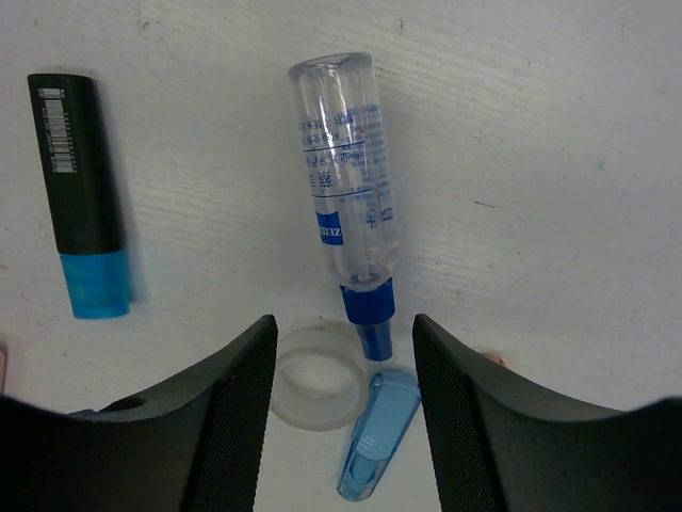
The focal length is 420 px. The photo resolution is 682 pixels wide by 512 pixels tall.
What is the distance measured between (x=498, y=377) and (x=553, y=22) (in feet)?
0.492

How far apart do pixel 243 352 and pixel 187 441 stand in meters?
0.037

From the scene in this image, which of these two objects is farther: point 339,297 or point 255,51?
point 339,297

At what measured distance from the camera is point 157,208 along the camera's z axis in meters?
0.191

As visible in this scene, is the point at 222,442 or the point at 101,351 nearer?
the point at 222,442

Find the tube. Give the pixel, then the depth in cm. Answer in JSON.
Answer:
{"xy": [346, 203], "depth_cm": 15.9}

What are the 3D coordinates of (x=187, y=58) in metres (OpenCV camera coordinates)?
(-0.066, -0.083, 0.169)

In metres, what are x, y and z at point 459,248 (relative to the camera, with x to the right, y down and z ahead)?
(0.052, -0.007, 0.196)

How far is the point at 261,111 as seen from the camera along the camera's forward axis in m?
0.176

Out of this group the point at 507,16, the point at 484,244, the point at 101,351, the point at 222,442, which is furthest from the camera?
the point at 101,351

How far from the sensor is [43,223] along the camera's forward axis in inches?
7.60

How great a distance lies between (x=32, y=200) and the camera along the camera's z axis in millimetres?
189

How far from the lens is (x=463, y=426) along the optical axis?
8.1 centimetres

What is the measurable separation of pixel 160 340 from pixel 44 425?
0.614ft

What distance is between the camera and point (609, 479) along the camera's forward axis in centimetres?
4.1

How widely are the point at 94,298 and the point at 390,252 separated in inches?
5.34

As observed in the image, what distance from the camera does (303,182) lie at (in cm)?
18.6

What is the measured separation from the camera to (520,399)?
0.073 metres
